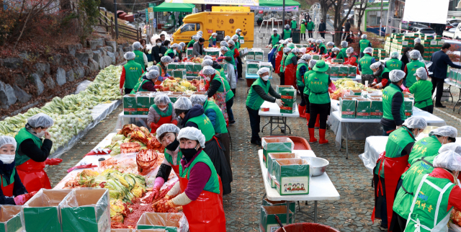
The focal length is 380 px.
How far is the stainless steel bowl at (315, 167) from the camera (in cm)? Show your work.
Opposite edges: (301, 156), (329, 164)
Actual span ~ 39.1 cm
Span in pixels = sqrt((329 - 301)**2 + (164 - 156)**2) = 29 px
Depth = focal length * actual span / span in pixels = 380 * 39.1 / 29 = 512.3 cm
